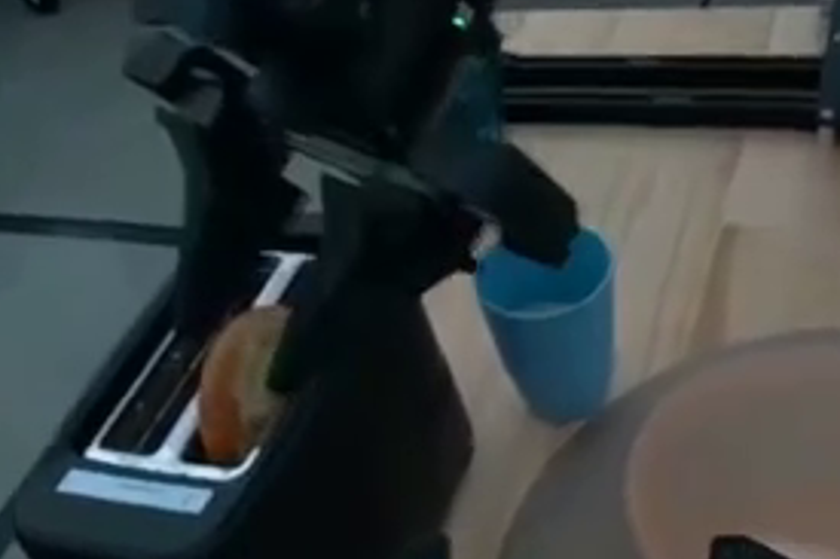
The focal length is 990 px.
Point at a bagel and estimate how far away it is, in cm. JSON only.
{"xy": [242, 383], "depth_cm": 42.7}
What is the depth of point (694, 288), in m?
0.66
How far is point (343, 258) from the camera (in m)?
0.34
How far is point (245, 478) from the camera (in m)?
0.40
